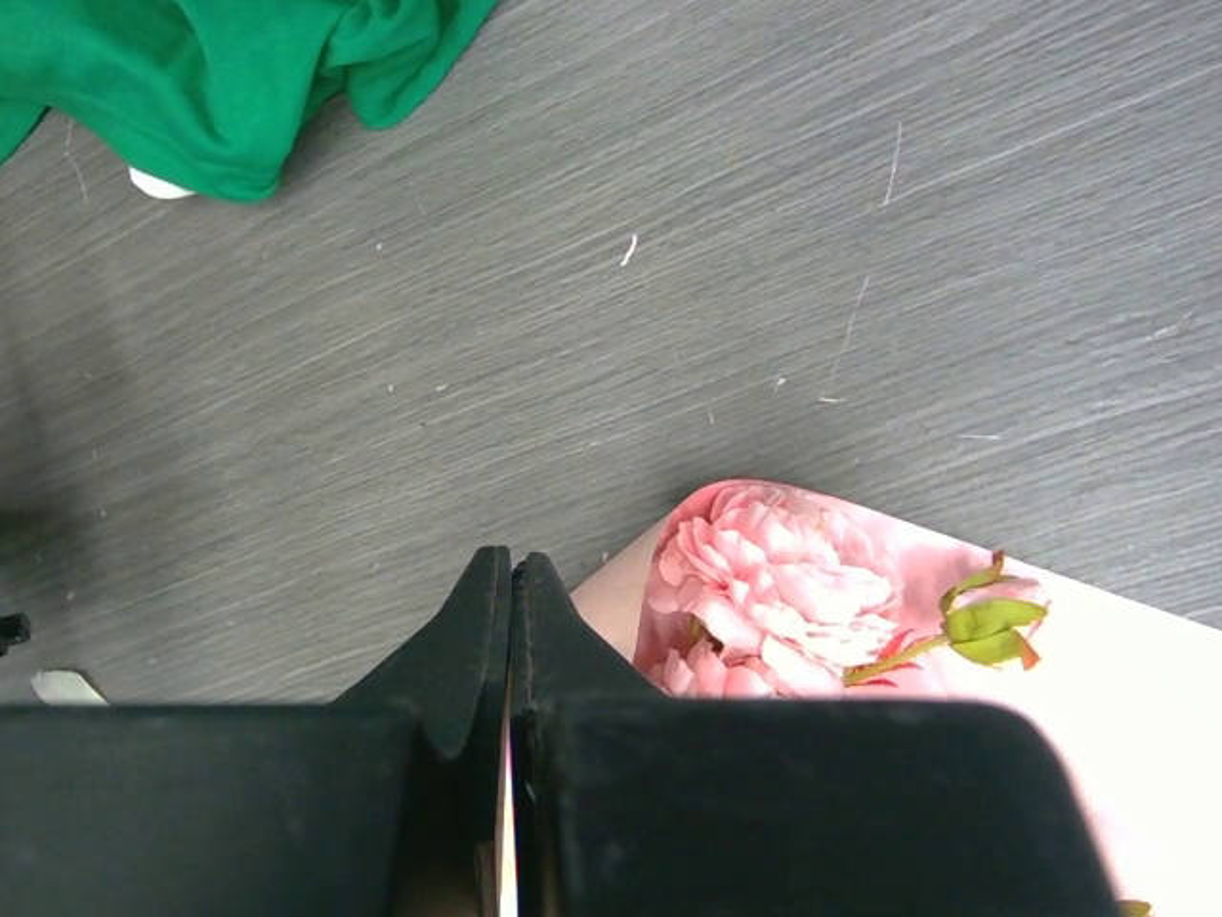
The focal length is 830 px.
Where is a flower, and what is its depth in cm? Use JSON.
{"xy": [774, 572], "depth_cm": 23.4}
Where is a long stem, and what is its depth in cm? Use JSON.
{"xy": [936, 640], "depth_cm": 24.3}
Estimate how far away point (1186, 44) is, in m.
0.249
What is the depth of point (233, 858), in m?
0.030
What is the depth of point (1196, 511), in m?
0.248
